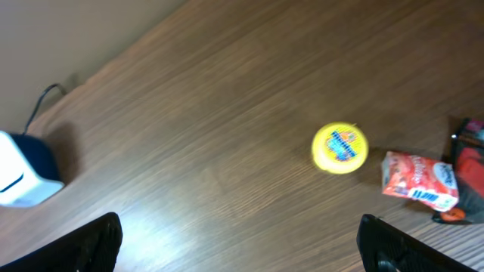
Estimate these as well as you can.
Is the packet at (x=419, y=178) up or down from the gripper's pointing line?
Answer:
Down.
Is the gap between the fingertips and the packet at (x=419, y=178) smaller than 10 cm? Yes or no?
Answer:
No.
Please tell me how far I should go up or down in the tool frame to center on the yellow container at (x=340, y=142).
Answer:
6.0 cm down.
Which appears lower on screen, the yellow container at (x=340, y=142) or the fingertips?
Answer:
The fingertips.
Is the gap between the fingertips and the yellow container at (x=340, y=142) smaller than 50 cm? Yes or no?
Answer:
Yes.
